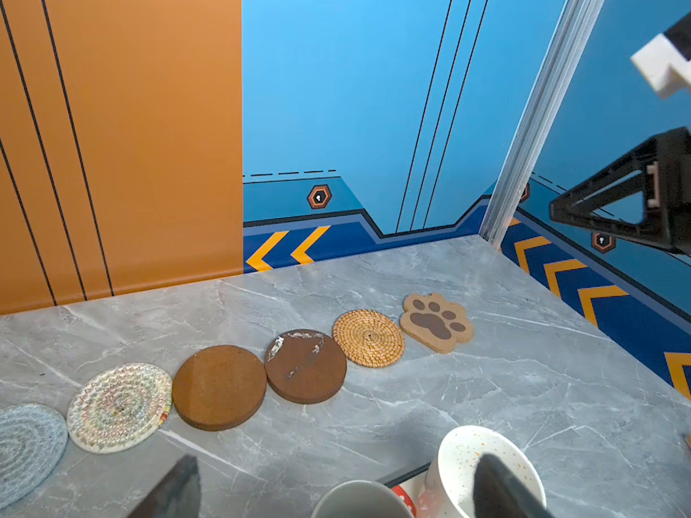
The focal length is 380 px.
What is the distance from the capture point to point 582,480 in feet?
1.437

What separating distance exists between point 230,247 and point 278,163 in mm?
155

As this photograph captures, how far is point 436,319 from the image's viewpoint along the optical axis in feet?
2.005

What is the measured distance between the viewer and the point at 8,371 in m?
0.431

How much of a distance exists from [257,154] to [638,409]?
646mm

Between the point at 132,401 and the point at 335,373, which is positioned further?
the point at 335,373

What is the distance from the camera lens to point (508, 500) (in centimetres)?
7.7

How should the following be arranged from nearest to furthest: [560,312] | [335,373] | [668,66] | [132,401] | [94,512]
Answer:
[668,66]
[94,512]
[132,401]
[335,373]
[560,312]

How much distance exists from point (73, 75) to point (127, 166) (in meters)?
0.110

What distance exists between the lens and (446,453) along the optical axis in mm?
339

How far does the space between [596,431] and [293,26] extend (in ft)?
2.090

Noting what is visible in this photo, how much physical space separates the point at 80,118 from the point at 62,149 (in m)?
0.044

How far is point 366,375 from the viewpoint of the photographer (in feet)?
1.671

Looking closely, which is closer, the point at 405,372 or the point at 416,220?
the point at 405,372

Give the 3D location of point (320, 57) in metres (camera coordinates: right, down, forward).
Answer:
(-0.037, -0.268, 0.539)

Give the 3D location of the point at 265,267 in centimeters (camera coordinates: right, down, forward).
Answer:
(-14.8, 1.5, 68.6)

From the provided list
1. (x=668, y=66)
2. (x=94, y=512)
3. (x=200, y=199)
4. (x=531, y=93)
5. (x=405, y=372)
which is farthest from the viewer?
(x=531, y=93)

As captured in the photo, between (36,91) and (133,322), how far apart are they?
281mm

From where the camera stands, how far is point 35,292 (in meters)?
0.523

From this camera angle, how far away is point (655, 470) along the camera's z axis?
464mm

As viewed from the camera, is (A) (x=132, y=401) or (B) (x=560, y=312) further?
(B) (x=560, y=312)

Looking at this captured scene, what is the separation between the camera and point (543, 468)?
0.442 meters

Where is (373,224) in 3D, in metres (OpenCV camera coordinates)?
(0.054, -0.065, 0.753)
